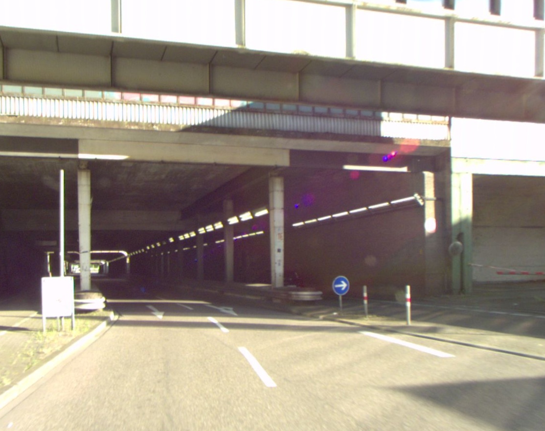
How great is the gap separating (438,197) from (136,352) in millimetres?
15678

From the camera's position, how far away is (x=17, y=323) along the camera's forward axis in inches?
440

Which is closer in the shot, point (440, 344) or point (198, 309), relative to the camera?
point (440, 344)

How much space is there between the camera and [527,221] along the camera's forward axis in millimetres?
31074

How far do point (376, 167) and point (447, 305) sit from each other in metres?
6.08

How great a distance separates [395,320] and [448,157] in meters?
9.37

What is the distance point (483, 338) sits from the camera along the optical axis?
1035cm

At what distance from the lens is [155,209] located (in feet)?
112

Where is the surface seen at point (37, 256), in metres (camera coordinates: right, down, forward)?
(-29.69, 4.86, 51.30)

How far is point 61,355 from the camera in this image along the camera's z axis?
23.9 feet

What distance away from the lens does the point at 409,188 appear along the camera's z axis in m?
21.2

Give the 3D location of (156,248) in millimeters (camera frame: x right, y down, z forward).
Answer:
(-12601, 3460, 46444)

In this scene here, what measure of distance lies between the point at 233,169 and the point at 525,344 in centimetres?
1424

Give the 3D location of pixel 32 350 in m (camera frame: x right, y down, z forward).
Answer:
(-4.62, 2.57, 7.62)

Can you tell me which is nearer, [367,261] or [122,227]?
[367,261]

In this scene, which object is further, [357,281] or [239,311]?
[357,281]

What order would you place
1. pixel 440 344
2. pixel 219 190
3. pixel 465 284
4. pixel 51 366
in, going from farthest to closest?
pixel 219 190
pixel 465 284
pixel 440 344
pixel 51 366

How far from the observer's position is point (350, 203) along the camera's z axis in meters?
25.2

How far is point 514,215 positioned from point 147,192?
22.2 m

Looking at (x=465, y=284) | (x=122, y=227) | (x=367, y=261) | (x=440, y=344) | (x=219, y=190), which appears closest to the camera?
(x=440, y=344)

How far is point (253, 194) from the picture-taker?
28.8 m

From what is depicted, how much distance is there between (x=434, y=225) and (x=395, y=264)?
2463 mm

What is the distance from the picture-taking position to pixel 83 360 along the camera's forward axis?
7445 millimetres
